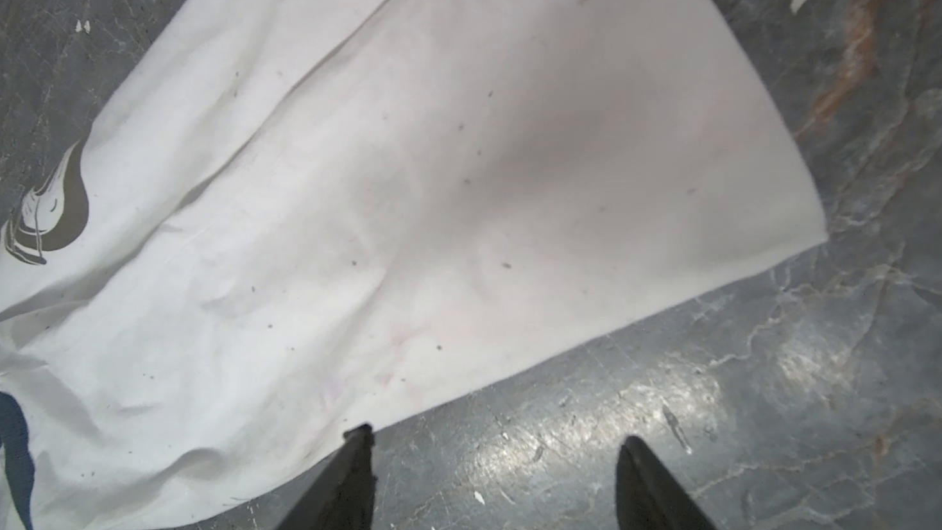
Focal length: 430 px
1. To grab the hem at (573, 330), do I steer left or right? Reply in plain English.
Right for the hem at (573, 330).
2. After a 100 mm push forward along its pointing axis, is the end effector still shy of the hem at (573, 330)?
no
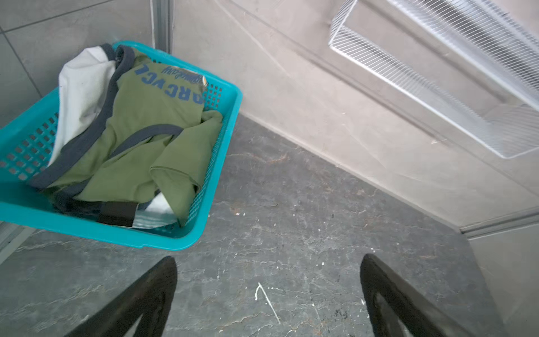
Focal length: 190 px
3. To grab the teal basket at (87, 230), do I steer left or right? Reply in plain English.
Left for the teal basket at (87, 230).
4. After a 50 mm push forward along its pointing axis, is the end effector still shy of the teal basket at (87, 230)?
yes
